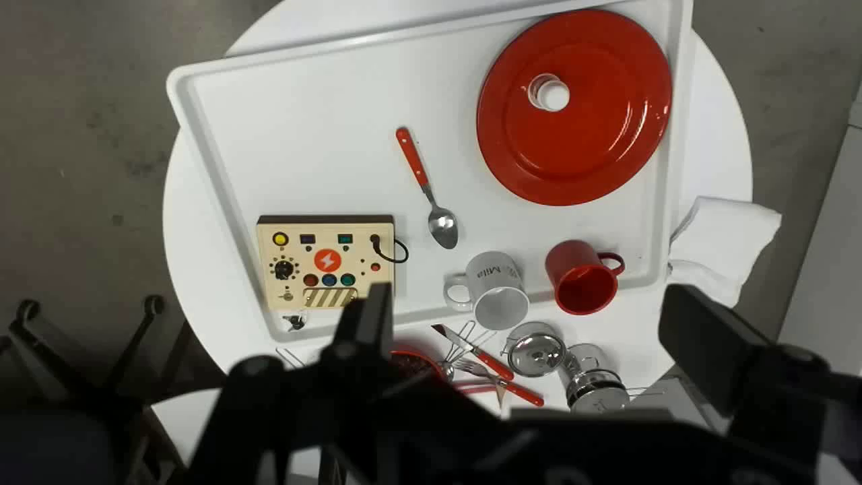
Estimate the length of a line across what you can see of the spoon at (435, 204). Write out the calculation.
Real size ≈ 18.9 cm
Opposite edges: (408, 130), (451, 248)
Size in pixels = √((451 − 408)² + (248 − 130)²) = 126 px
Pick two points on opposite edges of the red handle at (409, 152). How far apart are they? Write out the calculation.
Real size ≈ 8.5 cm
Opposite edges: (399, 128), (423, 185)
Size in pixels = √((423 − 399)² + (185 − 128)²) = 62 px
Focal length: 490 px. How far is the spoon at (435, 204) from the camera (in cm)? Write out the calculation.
Distance from the camera = focal length × real size ÷ size in pixels = 490 × 18.9 ÷ 126 = 73.5 cm
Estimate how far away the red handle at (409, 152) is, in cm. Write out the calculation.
Distance from the camera = focal length × real size ÷ size in pixels = 490 × 8.5 ÷ 62 = 67.2 cm
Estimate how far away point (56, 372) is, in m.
1.416
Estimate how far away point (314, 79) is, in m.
0.635
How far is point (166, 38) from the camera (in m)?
1.313
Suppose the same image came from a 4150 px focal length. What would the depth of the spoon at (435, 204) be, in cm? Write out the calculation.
Distance from the camera = focal length × real size ÷ size in pixels = 4150 × 18.9 ÷ 126 = 622.5 cm
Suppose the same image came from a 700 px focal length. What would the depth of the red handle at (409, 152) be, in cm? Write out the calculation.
Distance from the camera = focal length × real size ÷ size in pixels = 700 × 8.5 ÷ 62 = 96.0 cm
